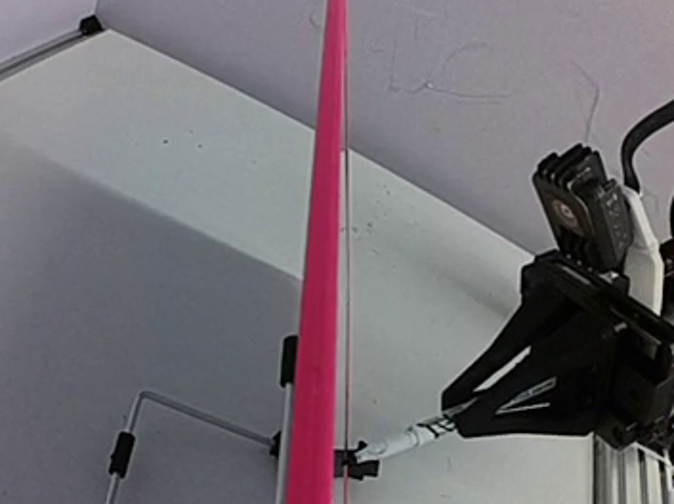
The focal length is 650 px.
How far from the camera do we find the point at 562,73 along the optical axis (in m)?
0.717

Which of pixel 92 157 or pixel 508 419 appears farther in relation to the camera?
pixel 92 157

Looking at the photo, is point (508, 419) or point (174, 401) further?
point (174, 401)

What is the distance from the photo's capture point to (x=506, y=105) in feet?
2.482

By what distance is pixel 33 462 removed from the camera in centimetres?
34.2

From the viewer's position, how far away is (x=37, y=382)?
15.07 inches

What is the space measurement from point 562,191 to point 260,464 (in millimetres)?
266

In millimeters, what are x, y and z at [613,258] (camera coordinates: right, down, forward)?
(125, 1, 277)

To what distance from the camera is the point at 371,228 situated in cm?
67.6

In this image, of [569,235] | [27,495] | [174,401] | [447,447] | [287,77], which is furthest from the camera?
[287,77]

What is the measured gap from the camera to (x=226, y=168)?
0.647m

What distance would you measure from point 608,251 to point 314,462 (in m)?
0.232

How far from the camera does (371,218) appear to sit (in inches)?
27.25

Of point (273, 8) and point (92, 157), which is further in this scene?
point (273, 8)

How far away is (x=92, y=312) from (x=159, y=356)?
6.0 centimetres

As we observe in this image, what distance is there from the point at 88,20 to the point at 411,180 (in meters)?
0.505

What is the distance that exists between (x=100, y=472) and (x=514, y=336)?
25.2cm

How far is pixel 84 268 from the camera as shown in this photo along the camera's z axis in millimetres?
473

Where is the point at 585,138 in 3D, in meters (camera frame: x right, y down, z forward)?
(0.300, -0.141, 0.744)

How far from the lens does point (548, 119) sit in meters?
0.751

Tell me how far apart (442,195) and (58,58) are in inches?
20.02

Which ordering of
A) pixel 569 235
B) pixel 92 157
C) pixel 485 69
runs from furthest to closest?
pixel 485 69 → pixel 92 157 → pixel 569 235

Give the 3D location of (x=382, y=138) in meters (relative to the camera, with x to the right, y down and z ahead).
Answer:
(0.059, -0.146, 0.828)
